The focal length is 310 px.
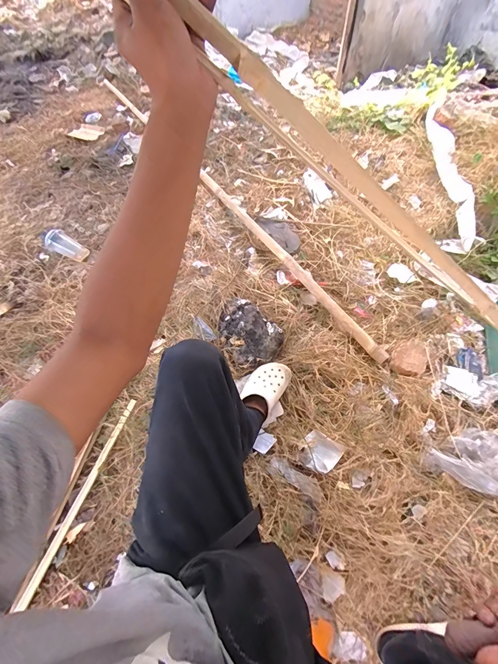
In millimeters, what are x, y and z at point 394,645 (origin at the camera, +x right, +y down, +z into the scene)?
(270, 583, 577)

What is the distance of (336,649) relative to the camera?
2.090 ft

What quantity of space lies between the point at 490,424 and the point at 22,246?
5.562 feet

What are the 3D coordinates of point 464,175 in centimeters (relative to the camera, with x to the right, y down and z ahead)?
(91.0, -66.2, 130.8)

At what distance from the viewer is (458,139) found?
138.1 cm

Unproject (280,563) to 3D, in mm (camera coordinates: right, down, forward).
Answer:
(45, 338, 453)

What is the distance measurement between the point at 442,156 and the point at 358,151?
0.405 meters

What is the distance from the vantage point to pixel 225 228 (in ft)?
4.263

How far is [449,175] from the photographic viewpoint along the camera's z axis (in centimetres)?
128.8

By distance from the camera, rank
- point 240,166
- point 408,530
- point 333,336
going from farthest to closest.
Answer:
point 240,166
point 333,336
point 408,530

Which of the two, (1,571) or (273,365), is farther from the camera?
(273,365)

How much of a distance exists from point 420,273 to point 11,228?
165.4 centimetres

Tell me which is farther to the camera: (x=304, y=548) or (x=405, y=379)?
(x=405, y=379)

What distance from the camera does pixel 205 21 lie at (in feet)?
0.871

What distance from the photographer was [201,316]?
1062 millimetres

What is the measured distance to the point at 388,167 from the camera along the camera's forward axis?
1.418 m

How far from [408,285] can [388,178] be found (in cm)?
55.9

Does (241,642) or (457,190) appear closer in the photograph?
(241,642)

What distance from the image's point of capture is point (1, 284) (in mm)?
1111

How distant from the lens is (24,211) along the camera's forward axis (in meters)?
1.410

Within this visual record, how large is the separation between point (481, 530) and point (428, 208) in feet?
3.738

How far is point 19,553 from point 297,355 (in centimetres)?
82.1

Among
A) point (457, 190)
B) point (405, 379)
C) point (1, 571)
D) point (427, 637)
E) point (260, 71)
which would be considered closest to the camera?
point (1, 571)
